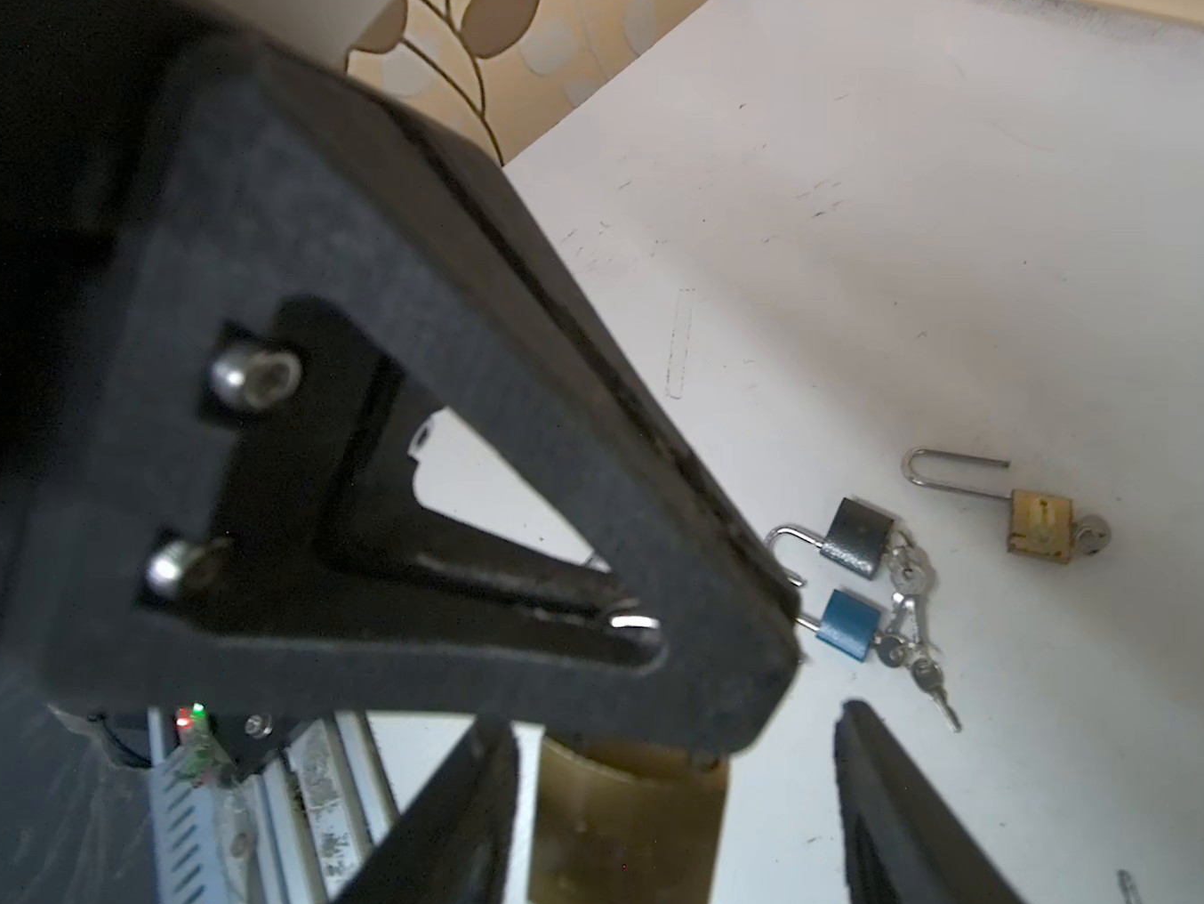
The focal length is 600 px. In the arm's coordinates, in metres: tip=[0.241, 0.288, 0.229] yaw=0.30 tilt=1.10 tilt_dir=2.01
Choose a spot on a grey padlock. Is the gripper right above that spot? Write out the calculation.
Grey padlock: at (861, 528)
Where the gripper would land: (671, 735)
Gap right in the picture ~ 0.043 m
Gap up in the picture ~ 0.110 m
Picture right, in the arm's axes = (cos(yaw), sin(yaw)) = (cos(0.30), sin(0.30)) = (0.955, 0.296)
Picture up, in the arm's axes = (-sin(yaw), cos(yaw)) = (-0.296, 0.955)
Move = gap right * picture right + gap up * picture up = 0.043 * (0.955, 0.296) + 0.110 * (-0.296, 0.955) = (0.009, 0.118) m
Target = tip + move = (0.241, 0.288) + (0.009, 0.118) = (0.250, 0.406) m
Length of the move = sqrt(0.009**2 + 0.118**2) = 0.118 m
Lined up (within 0.02 m)? 0.118 >= 0.02, so no
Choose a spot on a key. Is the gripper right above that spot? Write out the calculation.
Key: at (926, 673)
Where the gripper would land: (671, 735)
Gap right in the picture ~ 0.061 m
Gap up in the picture ~ 0.046 m
Picture right, in the arm's axes = (cos(yaw), sin(yaw)) = (cos(0.30), sin(0.30)) = (0.955, 0.296)
Picture up, in the arm's axes = (-sin(yaw), cos(yaw)) = (-0.296, 0.955)
Move = gap right * picture right + gap up * picture up = 0.061 * (0.955, 0.296) + 0.046 * (-0.296, 0.955) = (0.045, 0.062) m
Target = tip + move = (0.241, 0.288) + (0.045, 0.062) = (0.286, 0.350) m
Length of the move = sqrt(0.045**2 + 0.062**2) = 0.077 m
Lined up (within 0.02 m)? 0.077 >= 0.02, so no
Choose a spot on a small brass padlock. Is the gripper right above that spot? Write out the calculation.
Small brass padlock: at (1044, 532)
Where the gripper would land: (671, 735)
Gap right in the picture ~ 0.127 m
Gap up in the picture ~ 0.098 m
Picture right, in the arm's axes = (cos(yaw), sin(yaw)) = (cos(0.30), sin(0.30)) = (0.955, 0.296)
Picture up, in the arm's axes = (-sin(yaw), cos(yaw)) = (-0.296, 0.955)
Move = gap right * picture right + gap up * picture up = 0.127 * (0.955, 0.296) + 0.098 * (-0.296, 0.955) = (0.092, 0.131) m
Target = tip + move = (0.241, 0.288) + (0.092, 0.131) = (0.333, 0.419) m
Length of the move = sqrt(0.092**2 + 0.131**2) = 0.160 m
Lined up (within 0.02 m)? 0.160 >= 0.02, so no
